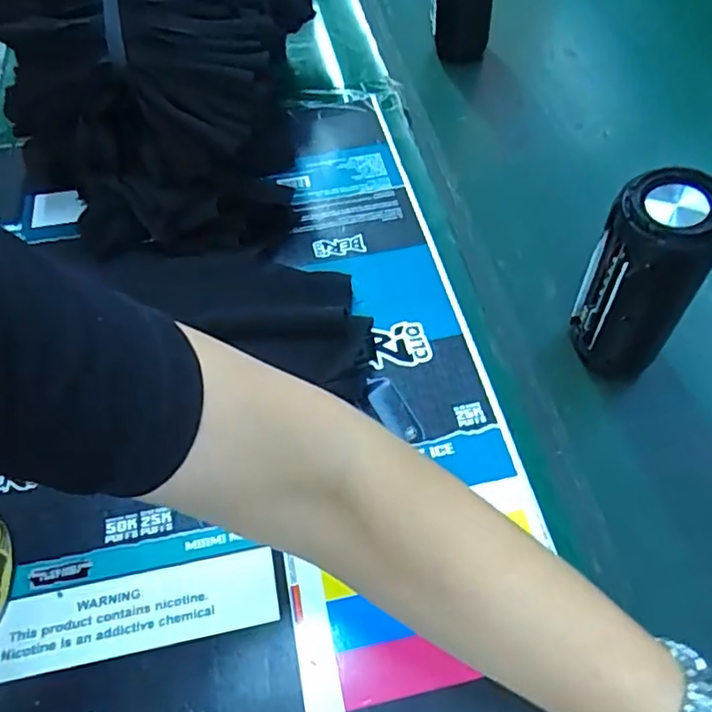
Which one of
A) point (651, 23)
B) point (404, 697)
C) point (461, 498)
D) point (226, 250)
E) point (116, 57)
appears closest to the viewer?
point (461, 498)

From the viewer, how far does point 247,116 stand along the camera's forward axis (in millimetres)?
431

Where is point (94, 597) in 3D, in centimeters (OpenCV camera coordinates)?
(-14.6, 13.5, 34.1)

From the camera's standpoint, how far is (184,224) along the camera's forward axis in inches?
17.93

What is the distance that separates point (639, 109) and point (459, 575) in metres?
0.52

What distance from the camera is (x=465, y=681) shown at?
12.59 inches

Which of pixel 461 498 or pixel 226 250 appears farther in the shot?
pixel 226 250

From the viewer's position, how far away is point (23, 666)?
0.32 meters

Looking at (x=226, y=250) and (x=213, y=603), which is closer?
(x=213, y=603)

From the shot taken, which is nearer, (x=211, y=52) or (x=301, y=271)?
(x=211, y=52)

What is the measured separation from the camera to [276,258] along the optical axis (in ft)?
1.52

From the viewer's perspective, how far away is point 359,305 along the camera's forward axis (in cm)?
45.1

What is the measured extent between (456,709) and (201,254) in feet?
1.11

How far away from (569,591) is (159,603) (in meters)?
0.22

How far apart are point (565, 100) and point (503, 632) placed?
0.51 meters

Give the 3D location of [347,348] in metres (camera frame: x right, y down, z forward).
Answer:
(-0.006, -0.006, 0.414)

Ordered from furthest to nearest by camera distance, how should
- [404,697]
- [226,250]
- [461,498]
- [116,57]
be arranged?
1. [226,250]
2. [116,57]
3. [404,697]
4. [461,498]

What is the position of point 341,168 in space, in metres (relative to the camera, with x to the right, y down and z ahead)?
(-0.012, -0.168, 0.535)

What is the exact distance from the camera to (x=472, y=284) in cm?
47.3

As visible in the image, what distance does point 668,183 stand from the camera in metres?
0.34

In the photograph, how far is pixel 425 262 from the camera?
1.560 ft

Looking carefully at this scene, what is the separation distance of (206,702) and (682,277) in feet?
1.13

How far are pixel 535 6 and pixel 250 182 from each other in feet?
1.39
